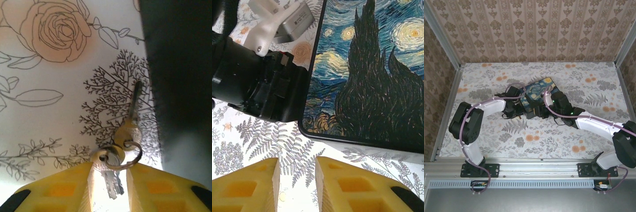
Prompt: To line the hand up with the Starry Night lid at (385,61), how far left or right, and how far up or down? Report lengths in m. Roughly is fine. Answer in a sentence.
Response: Shift 0.07 m right and 0.03 m up.

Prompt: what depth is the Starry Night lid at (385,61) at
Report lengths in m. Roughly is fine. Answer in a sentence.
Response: It's about 0.15 m away.

